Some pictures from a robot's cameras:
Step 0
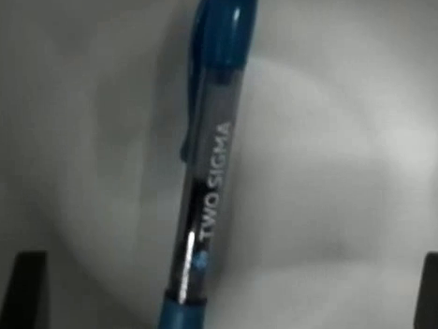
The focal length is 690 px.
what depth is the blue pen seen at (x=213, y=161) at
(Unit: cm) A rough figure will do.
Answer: Around 16 cm
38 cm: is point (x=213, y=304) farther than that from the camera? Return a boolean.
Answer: False
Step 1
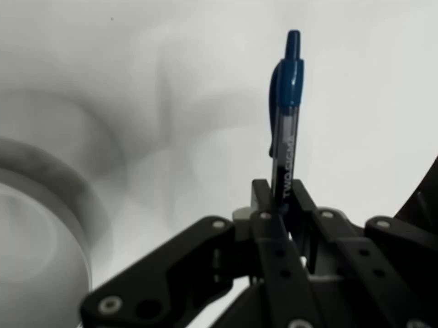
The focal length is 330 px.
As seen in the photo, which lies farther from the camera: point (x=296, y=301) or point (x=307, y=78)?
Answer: Point (x=307, y=78)
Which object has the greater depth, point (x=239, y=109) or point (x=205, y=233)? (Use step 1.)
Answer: Point (x=239, y=109)
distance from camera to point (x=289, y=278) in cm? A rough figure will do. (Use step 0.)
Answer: Around 20 cm
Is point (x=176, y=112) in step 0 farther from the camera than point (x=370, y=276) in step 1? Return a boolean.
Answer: True
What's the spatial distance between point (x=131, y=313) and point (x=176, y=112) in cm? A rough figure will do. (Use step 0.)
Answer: Around 6 cm
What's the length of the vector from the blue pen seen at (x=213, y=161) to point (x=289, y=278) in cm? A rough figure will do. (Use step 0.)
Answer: Around 6 cm
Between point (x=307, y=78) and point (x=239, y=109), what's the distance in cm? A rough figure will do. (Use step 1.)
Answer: Around 7 cm
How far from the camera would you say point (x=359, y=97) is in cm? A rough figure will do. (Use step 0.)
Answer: Around 19 cm
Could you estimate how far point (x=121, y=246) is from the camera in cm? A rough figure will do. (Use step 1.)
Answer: Around 31 cm
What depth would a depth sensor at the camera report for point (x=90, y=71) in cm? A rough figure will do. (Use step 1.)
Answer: Around 26 cm
